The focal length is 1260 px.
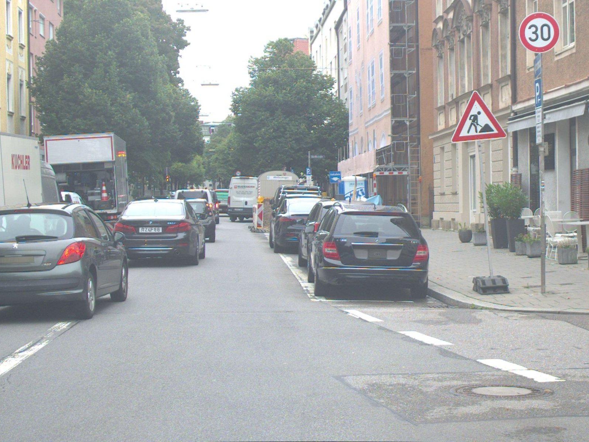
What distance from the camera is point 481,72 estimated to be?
141ft

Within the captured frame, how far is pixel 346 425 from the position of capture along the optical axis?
8.33 meters

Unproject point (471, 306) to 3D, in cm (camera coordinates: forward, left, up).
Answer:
(1814, -255, -123)

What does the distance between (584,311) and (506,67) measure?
23.6m

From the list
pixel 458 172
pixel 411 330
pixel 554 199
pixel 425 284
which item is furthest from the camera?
pixel 458 172

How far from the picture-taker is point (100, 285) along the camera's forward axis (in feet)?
52.2

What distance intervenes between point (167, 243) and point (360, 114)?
47.0m

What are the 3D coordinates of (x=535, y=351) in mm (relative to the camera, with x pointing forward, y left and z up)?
(12327, -2363, -1272)

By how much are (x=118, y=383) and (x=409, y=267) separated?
8.96 m

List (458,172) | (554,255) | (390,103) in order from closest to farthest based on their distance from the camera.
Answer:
(554,255) → (458,172) → (390,103)

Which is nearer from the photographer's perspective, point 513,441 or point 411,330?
point 513,441

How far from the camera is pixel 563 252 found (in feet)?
83.2

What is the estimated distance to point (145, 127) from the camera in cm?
6286

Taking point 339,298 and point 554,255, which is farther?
point 554,255

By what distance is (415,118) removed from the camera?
53914 mm

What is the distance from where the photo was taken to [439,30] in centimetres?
5414

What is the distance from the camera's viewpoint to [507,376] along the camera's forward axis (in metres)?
10.6

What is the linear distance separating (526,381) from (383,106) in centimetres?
5076

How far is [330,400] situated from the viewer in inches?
374

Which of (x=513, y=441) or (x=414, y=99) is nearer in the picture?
(x=513, y=441)

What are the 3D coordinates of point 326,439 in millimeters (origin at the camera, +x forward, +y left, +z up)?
(8045, -206, -1385)

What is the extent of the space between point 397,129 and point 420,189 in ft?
10.8

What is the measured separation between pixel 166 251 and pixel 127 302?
318 inches
